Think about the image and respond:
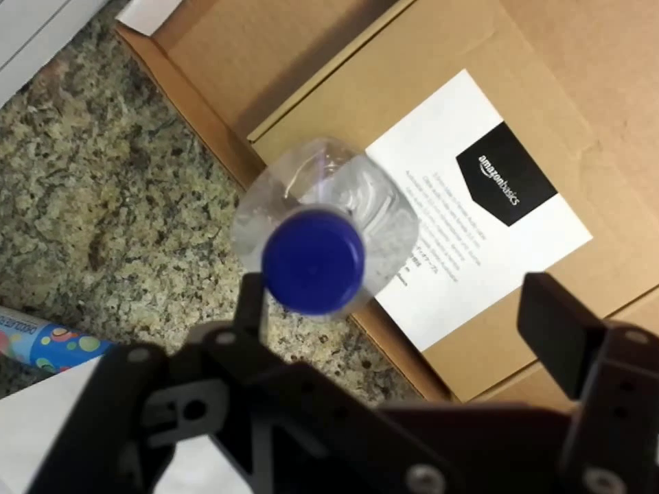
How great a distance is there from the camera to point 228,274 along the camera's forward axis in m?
0.363

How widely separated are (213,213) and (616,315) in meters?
0.266

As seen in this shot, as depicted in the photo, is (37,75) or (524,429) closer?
(524,429)

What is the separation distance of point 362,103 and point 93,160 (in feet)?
0.648

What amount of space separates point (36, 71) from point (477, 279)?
329mm

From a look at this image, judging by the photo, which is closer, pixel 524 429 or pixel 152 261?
pixel 524 429

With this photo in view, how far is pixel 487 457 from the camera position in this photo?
0.086m

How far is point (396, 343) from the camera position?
13.38 inches

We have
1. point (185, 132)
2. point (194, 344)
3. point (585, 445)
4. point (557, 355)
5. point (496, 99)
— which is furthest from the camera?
point (185, 132)

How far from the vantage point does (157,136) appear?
34.6 centimetres

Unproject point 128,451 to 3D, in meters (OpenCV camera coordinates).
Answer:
(-0.033, 0.034, 0.082)

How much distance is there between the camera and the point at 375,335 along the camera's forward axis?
32.8cm

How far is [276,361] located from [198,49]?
28.1 centimetres

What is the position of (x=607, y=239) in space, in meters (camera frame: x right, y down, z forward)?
(0.163, -0.005, 0.305)

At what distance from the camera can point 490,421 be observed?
0.095 m

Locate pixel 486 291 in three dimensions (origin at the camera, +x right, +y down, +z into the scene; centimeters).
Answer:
(9.7, 2.7, 31.7)

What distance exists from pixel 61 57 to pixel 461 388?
0.352 metres

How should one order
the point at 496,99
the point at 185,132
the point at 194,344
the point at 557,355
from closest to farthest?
the point at 194,344 → the point at 557,355 → the point at 496,99 → the point at 185,132

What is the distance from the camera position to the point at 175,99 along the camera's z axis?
12.18 inches

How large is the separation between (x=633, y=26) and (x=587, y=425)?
0.298 m

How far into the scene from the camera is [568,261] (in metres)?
0.309

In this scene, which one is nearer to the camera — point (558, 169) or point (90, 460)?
point (90, 460)

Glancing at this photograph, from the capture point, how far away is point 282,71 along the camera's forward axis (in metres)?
0.326
